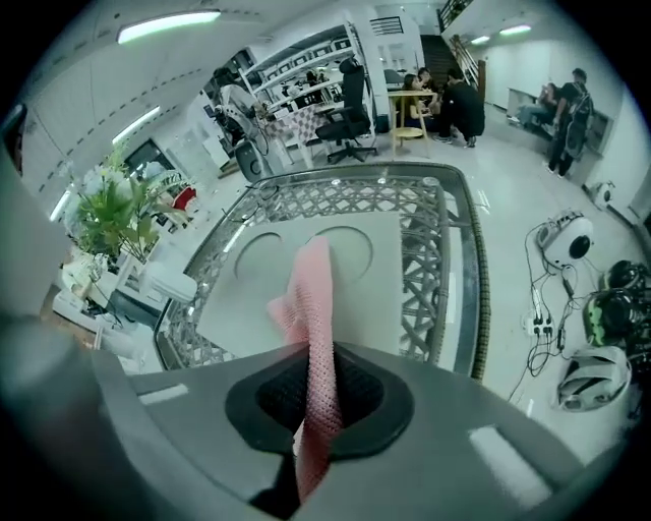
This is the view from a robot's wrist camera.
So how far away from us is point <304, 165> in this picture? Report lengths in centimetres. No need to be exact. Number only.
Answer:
207
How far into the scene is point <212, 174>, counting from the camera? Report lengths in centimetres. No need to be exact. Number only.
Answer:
375
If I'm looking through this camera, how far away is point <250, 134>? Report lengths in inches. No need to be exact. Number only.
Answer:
46
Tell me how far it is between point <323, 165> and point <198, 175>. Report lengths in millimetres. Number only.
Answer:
4263
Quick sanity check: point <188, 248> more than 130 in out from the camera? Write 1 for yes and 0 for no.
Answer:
0
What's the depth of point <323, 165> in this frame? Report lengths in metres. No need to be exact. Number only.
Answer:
1.84
